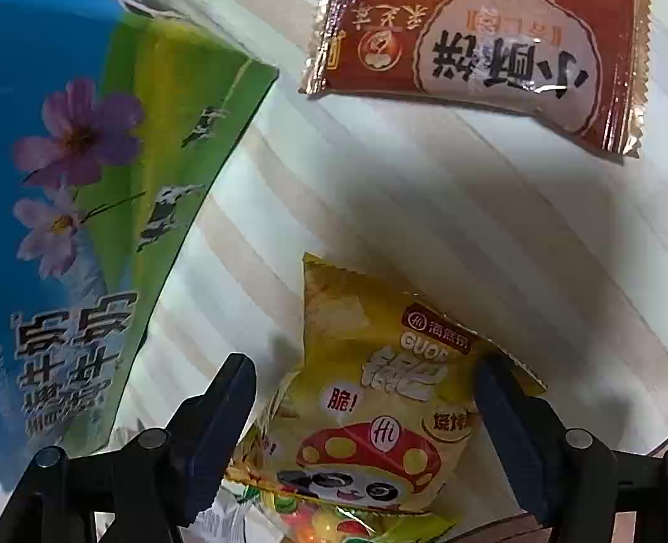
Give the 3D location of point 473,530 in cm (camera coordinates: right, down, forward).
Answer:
(5.7, 11.1, 13.0)

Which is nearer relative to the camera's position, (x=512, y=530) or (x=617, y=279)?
(x=617, y=279)

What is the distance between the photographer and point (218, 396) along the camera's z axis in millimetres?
88

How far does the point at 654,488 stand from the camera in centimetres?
4.6

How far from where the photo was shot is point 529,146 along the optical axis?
9.4 centimetres

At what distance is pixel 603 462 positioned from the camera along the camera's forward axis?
0.168ft

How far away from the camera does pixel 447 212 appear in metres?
0.110

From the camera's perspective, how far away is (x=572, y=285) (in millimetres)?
94

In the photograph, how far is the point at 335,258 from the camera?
0.430 feet

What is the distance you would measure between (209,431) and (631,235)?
4.65 inches

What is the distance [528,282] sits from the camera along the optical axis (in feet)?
0.331

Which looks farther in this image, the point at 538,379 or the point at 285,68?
the point at 285,68

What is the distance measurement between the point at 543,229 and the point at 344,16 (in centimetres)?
9.5

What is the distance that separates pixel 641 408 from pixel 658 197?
6.6 cm

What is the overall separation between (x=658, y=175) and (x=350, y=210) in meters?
0.097

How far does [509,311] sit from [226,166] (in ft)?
0.385

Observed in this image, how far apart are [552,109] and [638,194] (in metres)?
0.034

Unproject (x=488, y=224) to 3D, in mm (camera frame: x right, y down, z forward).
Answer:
(44, -13, 105)

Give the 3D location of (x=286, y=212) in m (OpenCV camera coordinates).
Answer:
(-0.017, -0.021, 0.138)

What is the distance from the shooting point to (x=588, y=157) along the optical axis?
86 millimetres

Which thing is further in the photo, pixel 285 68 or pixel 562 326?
pixel 285 68
